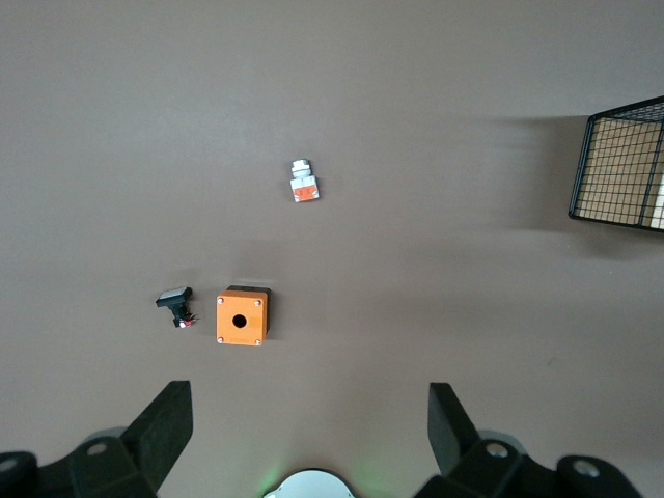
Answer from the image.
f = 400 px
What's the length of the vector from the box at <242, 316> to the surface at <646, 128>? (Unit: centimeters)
61.0 centimeters.
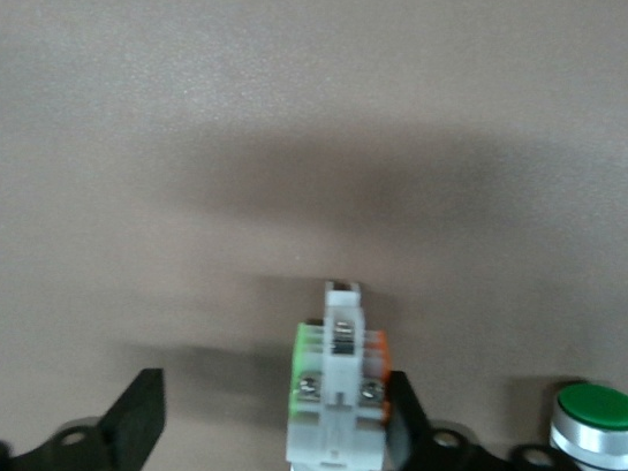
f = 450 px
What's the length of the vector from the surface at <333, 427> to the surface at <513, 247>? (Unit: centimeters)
8.8 centimeters.
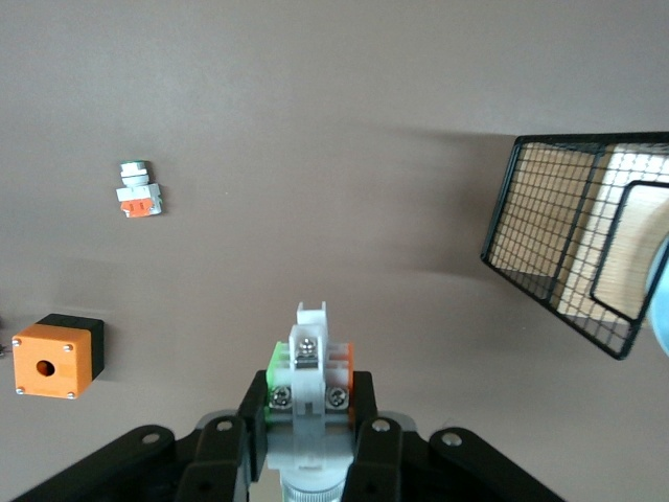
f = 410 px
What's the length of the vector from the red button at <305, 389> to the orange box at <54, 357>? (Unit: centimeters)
47.1 centimeters.
